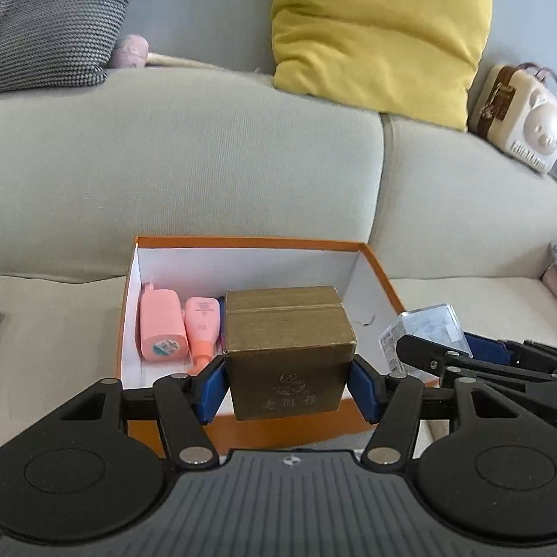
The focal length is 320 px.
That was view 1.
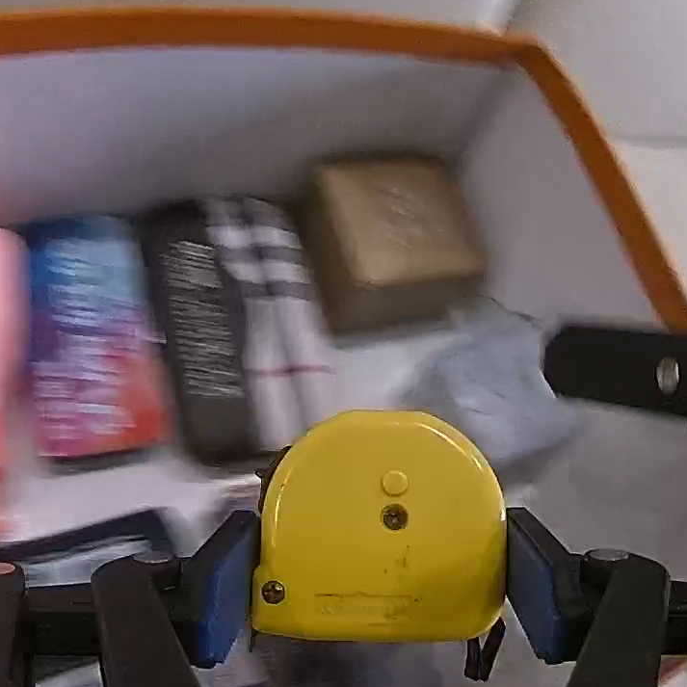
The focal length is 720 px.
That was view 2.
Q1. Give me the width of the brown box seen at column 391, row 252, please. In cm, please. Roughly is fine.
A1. 7 cm

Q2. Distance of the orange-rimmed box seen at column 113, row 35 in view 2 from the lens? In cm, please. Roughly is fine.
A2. 18 cm

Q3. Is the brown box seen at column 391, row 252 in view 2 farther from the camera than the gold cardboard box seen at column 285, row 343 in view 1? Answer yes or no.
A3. yes

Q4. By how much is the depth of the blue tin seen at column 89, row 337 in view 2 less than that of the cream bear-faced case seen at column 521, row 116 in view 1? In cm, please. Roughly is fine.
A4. 27 cm

